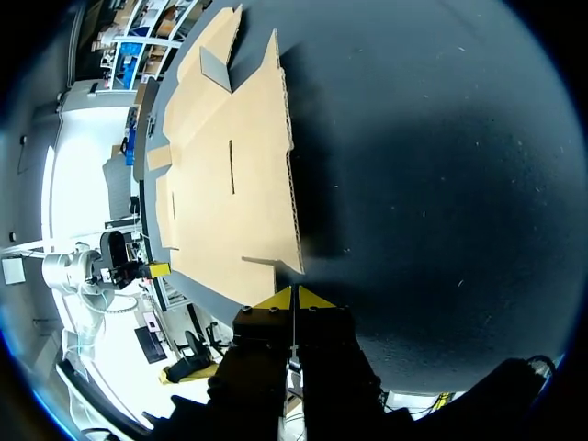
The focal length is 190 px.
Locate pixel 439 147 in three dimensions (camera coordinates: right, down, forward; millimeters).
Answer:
(54, -28, 54)

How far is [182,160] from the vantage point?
0.728 ft

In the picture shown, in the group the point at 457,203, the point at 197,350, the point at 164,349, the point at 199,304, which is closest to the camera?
the point at 457,203

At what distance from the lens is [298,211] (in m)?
0.102

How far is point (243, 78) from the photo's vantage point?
0.406 feet

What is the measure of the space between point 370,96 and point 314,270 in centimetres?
8.9

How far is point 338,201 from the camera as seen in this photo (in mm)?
86

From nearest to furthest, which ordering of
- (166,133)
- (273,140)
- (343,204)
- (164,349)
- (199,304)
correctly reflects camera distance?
(343,204) < (273,140) < (199,304) < (166,133) < (164,349)

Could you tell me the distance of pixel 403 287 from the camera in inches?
2.73

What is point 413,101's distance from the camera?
57 mm

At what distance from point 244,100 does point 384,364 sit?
0.195 m

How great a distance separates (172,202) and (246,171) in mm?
222

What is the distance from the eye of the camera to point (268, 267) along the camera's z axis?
118mm

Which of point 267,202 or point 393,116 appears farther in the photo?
point 267,202

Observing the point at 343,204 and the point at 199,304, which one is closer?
the point at 343,204

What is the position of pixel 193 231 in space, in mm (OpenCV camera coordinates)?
(-123, 13, 208)

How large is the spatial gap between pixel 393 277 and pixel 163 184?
0.378 m

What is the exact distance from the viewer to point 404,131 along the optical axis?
0.062 m

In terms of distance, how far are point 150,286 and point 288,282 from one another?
1.712m

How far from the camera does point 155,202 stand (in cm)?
40.1

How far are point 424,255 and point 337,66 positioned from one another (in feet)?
0.321

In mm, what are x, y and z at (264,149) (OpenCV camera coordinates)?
(-20, -44, 113)

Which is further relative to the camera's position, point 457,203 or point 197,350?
point 197,350
